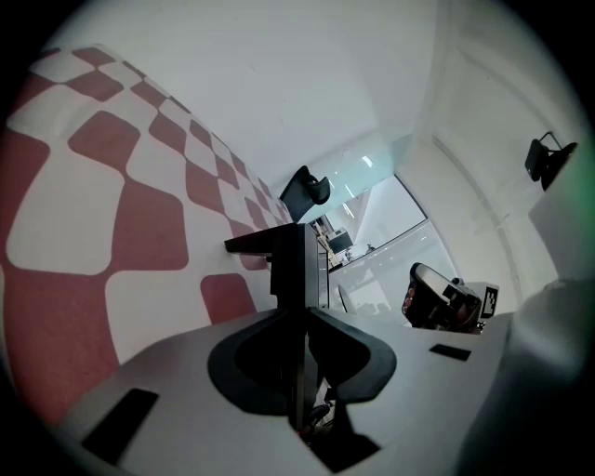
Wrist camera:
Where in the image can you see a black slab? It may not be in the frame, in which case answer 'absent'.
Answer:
(284, 257)
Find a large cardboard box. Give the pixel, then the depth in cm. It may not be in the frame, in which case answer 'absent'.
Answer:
absent
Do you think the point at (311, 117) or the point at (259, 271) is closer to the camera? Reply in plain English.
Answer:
Pretty sure it's the point at (259, 271).
